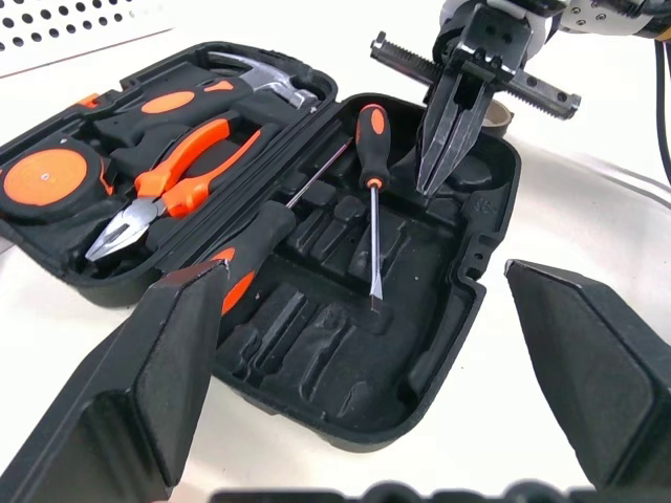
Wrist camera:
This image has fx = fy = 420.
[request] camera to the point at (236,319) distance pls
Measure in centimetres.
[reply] The depth is 20.7 centimetres.
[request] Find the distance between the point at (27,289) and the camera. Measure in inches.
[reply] Around 8.6 inches.
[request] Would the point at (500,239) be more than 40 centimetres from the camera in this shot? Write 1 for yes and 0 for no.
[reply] 0
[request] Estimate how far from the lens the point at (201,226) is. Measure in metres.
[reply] About 0.224 metres.
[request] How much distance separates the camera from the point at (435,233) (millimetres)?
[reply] The camera is 259 millimetres from the point at (435,233).
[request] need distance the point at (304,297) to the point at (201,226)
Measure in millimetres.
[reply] My estimate is 68 millimetres.
